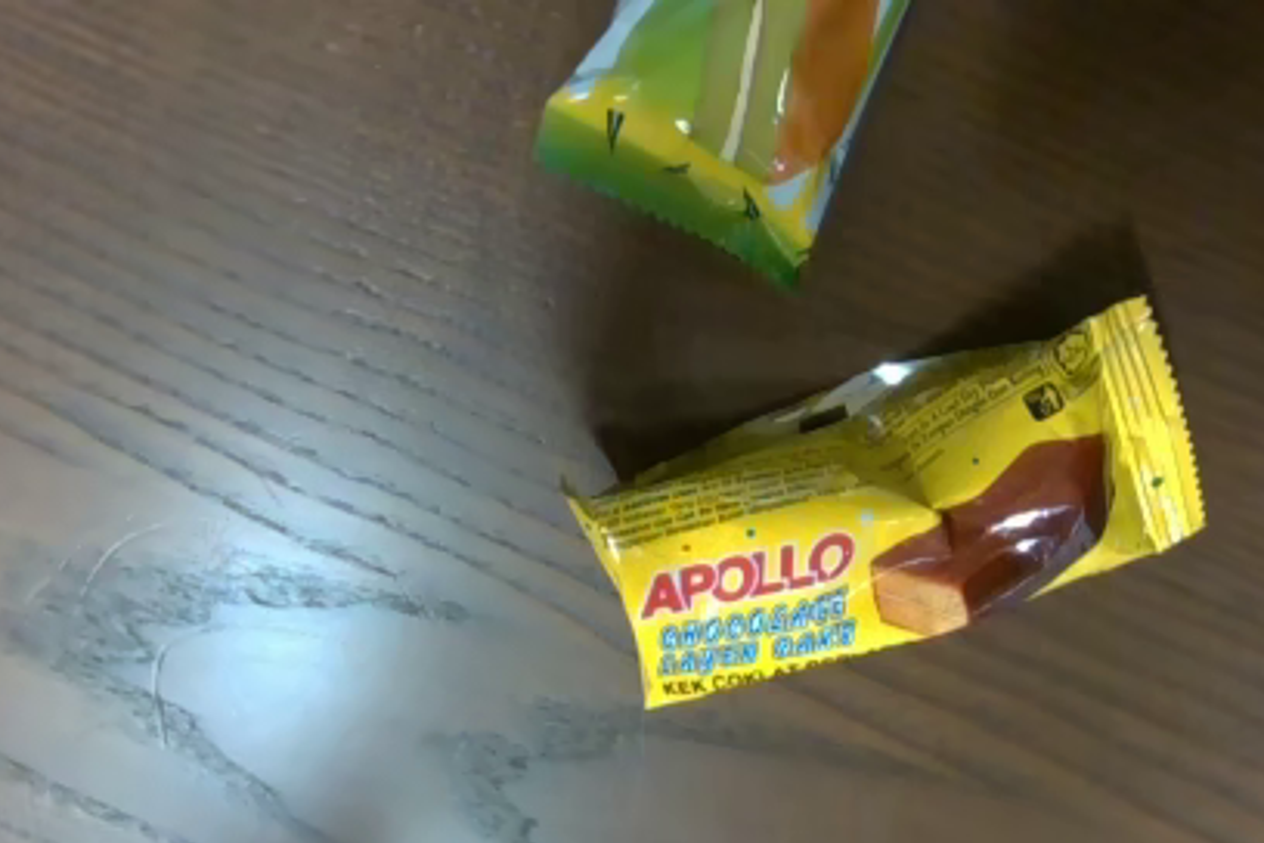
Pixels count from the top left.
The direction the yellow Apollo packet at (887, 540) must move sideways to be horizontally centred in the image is left.
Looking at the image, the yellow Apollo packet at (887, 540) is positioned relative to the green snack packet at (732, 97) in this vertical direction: down.
